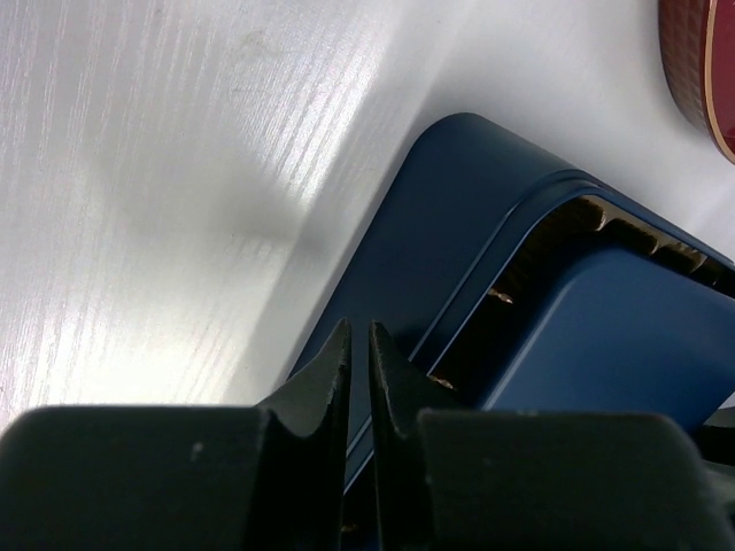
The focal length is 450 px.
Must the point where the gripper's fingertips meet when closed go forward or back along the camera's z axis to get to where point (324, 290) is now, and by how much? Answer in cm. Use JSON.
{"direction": "forward", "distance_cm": 3.1}

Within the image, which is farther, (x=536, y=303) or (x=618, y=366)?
(x=618, y=366)

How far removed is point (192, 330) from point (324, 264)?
0.177 ft

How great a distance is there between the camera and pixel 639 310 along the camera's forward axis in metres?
0.172

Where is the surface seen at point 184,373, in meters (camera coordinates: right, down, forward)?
(-0.071, 0.037, 0.174)

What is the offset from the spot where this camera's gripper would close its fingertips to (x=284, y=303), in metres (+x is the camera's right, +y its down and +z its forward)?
(-0.029, -0.008, 0.026)

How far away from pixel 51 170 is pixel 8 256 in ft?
0.094

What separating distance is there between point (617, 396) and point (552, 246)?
0.090m

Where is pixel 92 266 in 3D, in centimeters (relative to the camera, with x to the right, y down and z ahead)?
(-8.3, -0.3, 13.5)

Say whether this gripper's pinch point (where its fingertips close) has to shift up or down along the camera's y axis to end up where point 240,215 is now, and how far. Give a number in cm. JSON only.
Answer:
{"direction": "up", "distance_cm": 3.9}

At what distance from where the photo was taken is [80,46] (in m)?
0.104

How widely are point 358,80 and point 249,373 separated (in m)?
0.122

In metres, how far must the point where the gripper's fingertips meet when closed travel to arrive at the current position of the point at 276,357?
0.056

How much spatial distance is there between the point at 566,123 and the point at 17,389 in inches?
8.86

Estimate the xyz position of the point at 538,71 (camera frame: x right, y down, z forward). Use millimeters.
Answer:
(62, -76, 164)

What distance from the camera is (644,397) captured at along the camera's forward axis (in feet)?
0.685

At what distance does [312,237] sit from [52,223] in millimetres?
78

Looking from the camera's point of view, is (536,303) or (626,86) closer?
(536,303)

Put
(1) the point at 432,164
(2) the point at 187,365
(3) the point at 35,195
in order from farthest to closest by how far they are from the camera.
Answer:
(2) the point at 187,365, (1) the point at 432,164, (3) the point at 35,195

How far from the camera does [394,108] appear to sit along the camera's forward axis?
14.8 cm

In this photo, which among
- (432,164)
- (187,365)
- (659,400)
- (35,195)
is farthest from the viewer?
(659,400)

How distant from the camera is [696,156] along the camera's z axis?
23.9 cm

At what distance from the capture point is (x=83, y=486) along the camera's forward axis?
0.031 meters

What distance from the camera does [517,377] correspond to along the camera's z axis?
0.158 m

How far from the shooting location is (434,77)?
0.484 feet

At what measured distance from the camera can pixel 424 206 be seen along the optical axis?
148 millimetres
